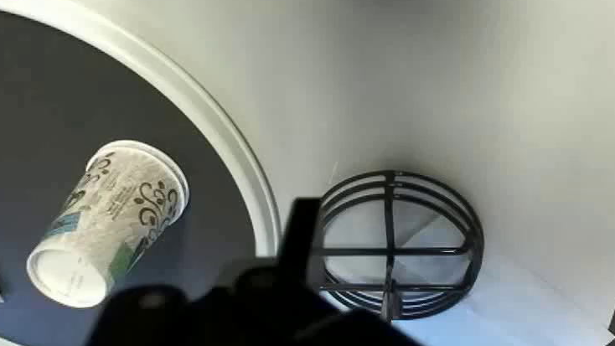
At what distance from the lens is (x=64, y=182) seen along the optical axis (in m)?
0.596

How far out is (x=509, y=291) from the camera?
1.935ft

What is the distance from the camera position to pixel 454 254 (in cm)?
55.0

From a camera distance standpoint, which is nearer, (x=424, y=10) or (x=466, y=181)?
(x=424, y=10)

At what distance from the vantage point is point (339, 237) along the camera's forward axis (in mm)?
581

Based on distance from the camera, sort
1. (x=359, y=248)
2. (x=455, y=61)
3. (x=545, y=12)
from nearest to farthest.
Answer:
(x=545, y=12) → (x=455, y=61) → (x=359, y=248)

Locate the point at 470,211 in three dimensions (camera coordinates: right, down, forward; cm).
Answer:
(14.6, 3.5, 54.0)

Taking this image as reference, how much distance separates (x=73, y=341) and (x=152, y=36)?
0.402m

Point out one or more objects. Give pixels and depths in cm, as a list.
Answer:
- cup (111, 221): 49.1 cm

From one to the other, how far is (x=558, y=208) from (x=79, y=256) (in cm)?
39.0

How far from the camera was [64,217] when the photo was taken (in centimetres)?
49.0

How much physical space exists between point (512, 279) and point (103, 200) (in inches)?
14.73

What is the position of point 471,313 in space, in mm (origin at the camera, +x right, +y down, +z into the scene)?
(167, 143, 616)

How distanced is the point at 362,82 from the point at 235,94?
4.29 inches

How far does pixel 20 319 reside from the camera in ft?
2.387

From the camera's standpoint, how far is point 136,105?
527 mm

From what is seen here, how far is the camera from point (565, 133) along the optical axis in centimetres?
48.1

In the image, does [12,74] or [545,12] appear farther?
[12,74]
